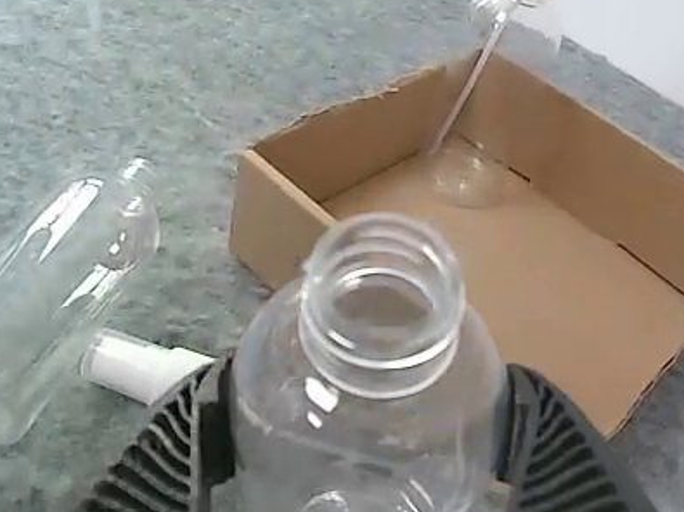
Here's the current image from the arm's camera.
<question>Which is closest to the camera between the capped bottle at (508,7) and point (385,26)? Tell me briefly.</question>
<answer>The capped bottle at (508,7), by the look of it.</answer>
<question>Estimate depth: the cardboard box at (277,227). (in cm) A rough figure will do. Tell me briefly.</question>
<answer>The camera is 28 centimeters from the cardboard box at (277,227).</answer>
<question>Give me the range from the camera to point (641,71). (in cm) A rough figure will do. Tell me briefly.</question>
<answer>48 centimeters, roughly.</answer>
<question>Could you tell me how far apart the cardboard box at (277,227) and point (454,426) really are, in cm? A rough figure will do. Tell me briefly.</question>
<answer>Approximately 17 centimeters.</answer>
